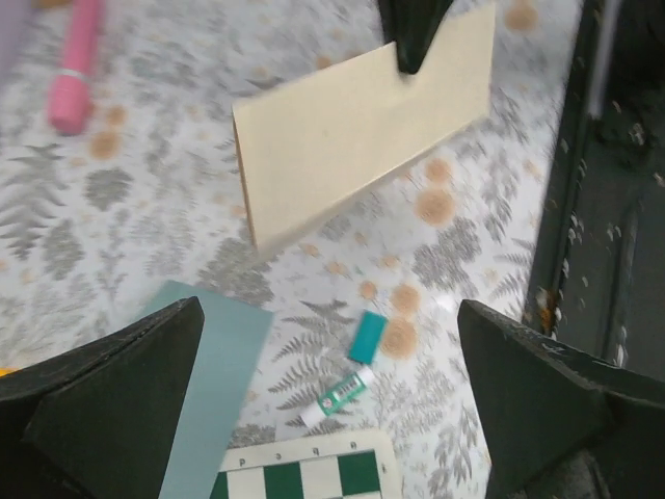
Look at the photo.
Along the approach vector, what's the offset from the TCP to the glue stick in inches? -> 3.9
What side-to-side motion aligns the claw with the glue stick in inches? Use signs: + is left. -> -0.9
